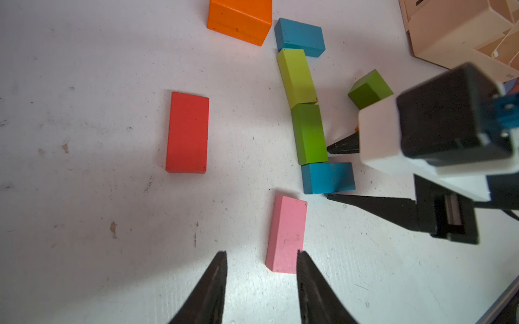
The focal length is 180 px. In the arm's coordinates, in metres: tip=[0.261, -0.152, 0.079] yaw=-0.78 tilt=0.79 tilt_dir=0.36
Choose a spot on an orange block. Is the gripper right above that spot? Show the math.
Orange block: pixel (238, 18)
Where the gripper would land: (229, 239)
Gap right in the image ≈ -0.007 m, ignoring height (the point only appears right of the landing spot because of the viewpoint)
Gap up in the image ≈ 0.187 m
Image right, in the arm's axes = (cos(yaw), sin(yaw)) = (cos(-0.78), sin(-0.78)) = (0.711, -0.703)
Image up, in the arm's axes = (-sin(yaw), cos(yaw)) = (0.703, 0.711)
Move = gap right * image right + gap up * image up = -0.007 * (0.711, -0.703) + 0.187 * (0.703, 0.711) = (0.126, 0.138) m
Goal = tip + move = (0.261, -0.152) + (0.126, 0.138) = (0.387, -0.014) m
Distance to move = sqrt(0.126^2 + 0.138^2) = 0.187 m
Lined up (within 0.02 m)? 0.187 >= 0.02, so no
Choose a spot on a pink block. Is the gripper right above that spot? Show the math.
Pink block: pixel (289, 217)
Where the gripper would land: (229, 239)
Gap right in the image ≈ 0.050 m
Gap up in the image ≈ 0.017 m
Image right, in the arm's axes = (cos(yaw), sin(yaw)) = (cos(-0.78), sin(-0.78)) = (0.711, -0.703)
Image up, in the arm's axes = (-sin(yaw), cos(yaw)) = (0.703, 0.711)
Move = gap right * image right + gap up * image up = 0.050 * (0.711, -0.703) + 0.017 * (0.703, 0.711) = (0.048, -0.023) m
Goal = tip + move = (0.261, -0.152) + (0.048, -0.023) = (0.309, -0.175) m
Distance to move = sqrt(0.048^2 + (-0.023)^2) = 0.053 m
Lined up (within 0.02 m)? 0.053 >= 0.02, so no
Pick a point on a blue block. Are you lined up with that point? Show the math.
Blue block: pixel (296, 35)
Where the gripper would land: (229, 239)
Gap right in the image ≈ 0.063 m
Gap up in the image ≈ 0.203 m
Image right, in the arm's axes = (cos(yaw), sin(yaw)) = (cos(-0.78), sin(-0.78)) = (0.711, -0.703)
Image up, in the arm's axes = (-sin(yaw), cos(yaw)) = (0.703, 0.711)
Move = gap right * image right + gap up * image up = 0.063 * (0.711, -0.703) + 0.203 * (0.703, 0.711) = (0.188, 0.100) m
Goal = tip + move = (0.261, -0.152) + (0.188, 0.100) = (0.449, -0.052) m
Distance to move = sqrt(0.188^2 + 0.100^2) = 0.213 m
Lined up (within 0.02 m)? 0.213 >= 0.02, so no
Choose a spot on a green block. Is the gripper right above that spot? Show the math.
Green block: pixel (292, 63)
Where the gripper would land: (229, 239)
Gap right in the image ≈ 0.058 m
Gap up in the image ≈ 0.169 m
Image right, in the arm's axes = (cos(yaw), sin(yaw)) = (cos(-0.78), sin(-0.78)) = (0.711, -0.703)
Image up, in the arm's axes = (-sin(yaw), cos(yaw)) = (0.703, 0.711)
Move = gap right * image right + gap up * image up = 0.058 * (0.711, -0.703) + 0.169 * (0.703, 0.711) = (0.160, 0.079) m
Goal = tip + move = (0.261, -0.152) + (0.160, 0.079) = (0.421, -0.073) m
Distance to move = sqrt(0.160^2 + 0.079^2) = 0.178 m
Lined up (within 0.02 m)? 0.178 >= 0.02, so no
